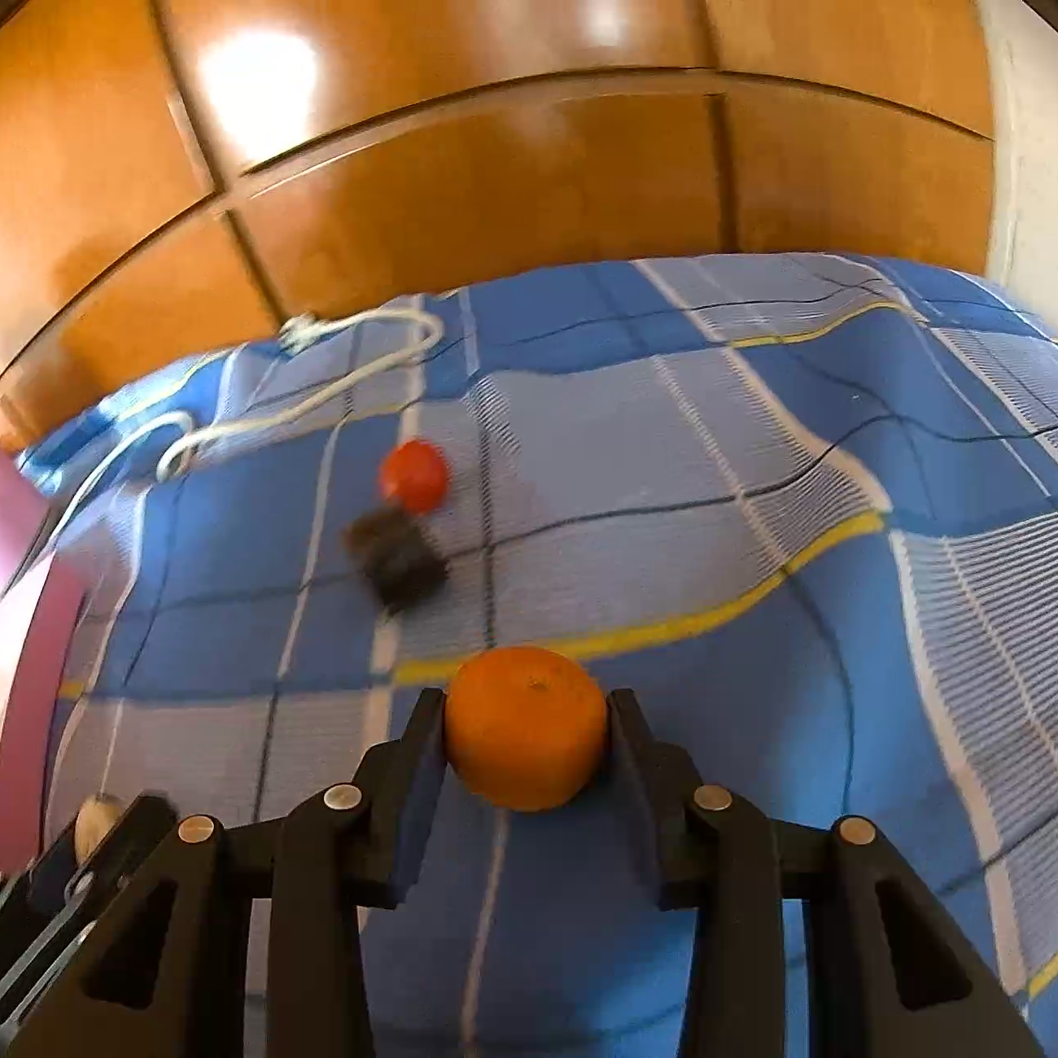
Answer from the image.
Prompt: Does the width of the orange fruit at x=525, y=710 fall short of 5.6 cm? Return a boolean.
Response: true

Prompt: To bring the small red tomato at x=412, y=475 to the cloth at x=868, y=534, is the motion to the right or to the left in the image?
Response: right

Prompt: which way does the orange fruit at x=525, y=710 need to move to get to the cloth at x=868, y=534? left or right?
Response: right

Prompt: Within the camera frame, is the orange fruit at x=525, y=710 situated up or down from the small red tomato at x=412, y=475?
Response: down

Prompt: which direction in depth does the small red tomato at x=412, y=475 travel to get to the cloth at x=868, y=534: farther from the camera or closer to it?
Response: closer

